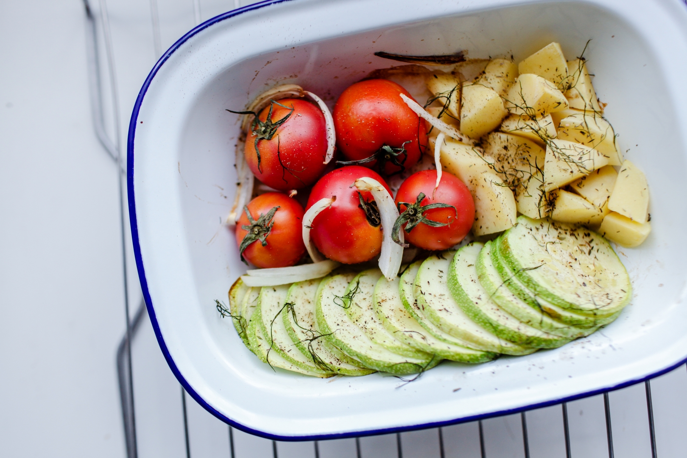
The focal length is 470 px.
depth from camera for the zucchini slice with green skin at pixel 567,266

Depth: 22.7 cm.

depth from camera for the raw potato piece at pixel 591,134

Depth: 23.2 cm.

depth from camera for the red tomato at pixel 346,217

Depth: 22.8 cm.

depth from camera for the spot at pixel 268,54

Depth: 22.5 cm.

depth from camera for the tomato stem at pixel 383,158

Depth: 24.6 cm.

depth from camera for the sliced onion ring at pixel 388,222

Depth: 23.3 cm.

